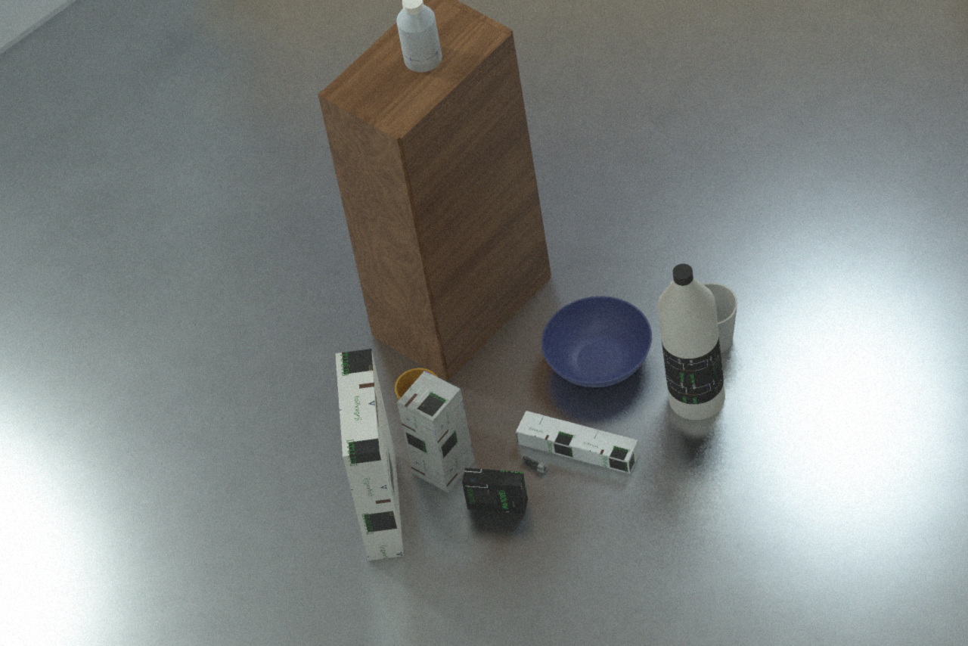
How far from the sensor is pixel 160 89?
20.390 feet

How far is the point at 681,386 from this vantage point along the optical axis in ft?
18.312

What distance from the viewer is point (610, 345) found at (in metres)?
5.748

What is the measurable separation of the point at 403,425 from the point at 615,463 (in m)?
0.334

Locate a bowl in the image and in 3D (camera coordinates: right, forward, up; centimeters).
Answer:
[597, 341], at (17.9, 575.6, -2.9)

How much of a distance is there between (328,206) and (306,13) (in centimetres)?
44.8

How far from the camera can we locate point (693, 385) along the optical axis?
18.283 ft

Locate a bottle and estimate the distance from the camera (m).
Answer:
(419, 36), 5.320 m

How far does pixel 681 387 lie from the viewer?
558.5cm

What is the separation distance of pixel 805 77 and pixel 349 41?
2.594 ft

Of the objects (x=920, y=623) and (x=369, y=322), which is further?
(x=369, y=322)

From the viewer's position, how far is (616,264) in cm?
585.6

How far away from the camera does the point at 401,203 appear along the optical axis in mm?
5430

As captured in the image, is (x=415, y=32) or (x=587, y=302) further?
(x=587, y=302)

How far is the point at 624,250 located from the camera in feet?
19.264

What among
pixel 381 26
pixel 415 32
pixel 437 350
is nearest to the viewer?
pixel 415 32

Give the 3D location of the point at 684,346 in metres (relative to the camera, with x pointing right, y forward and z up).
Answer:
(0.304, 5.498, -0.035)

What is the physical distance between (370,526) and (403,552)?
9.7cm

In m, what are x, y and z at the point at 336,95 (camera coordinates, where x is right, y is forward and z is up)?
(-0.219, 5.370, 0.336)
